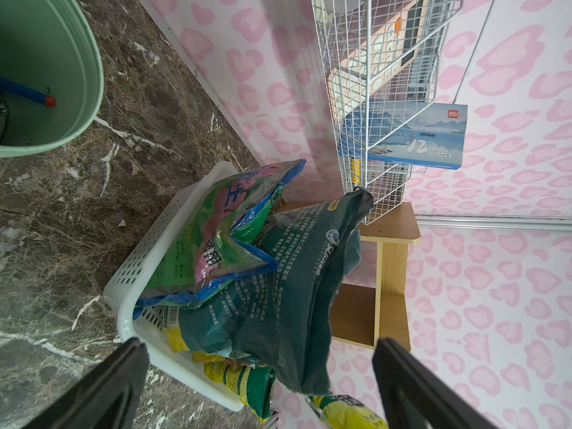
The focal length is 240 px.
I'd like the distance from the camera to point (x=403, y=284). Report lengths in inches. Answer in JSON.
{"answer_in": 33.9}
How far is point (x=16, y=199) from me, looking through this camera (inches)? Answer in JSON.
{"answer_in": 8.1}
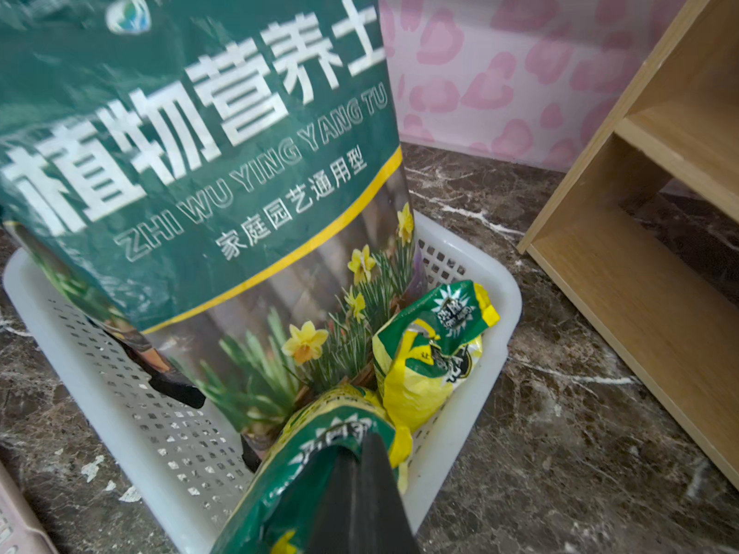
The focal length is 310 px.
I'd like the distance from the camera to point (x=373, y=251). Report lengths in inches. Answer in JSON.
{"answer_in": 7.3}
How far is point (x=110, y=368) from me, looking through this camera (inches)? Answer in JSON.
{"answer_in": 8.7}
